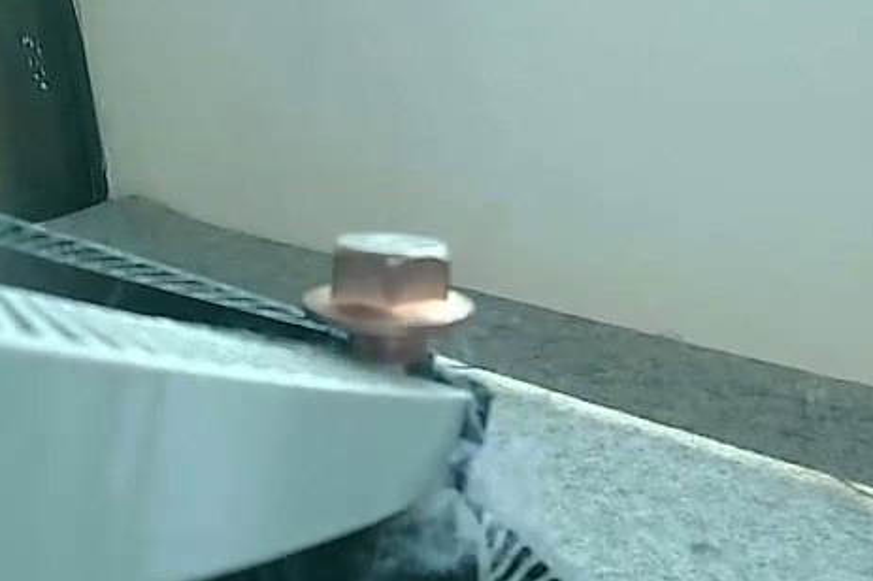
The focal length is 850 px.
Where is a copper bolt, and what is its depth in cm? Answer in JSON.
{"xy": [389, 295], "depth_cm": 10.0}
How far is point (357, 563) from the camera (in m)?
0.109
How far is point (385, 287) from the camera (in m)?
0.099
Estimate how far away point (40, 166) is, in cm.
72.1
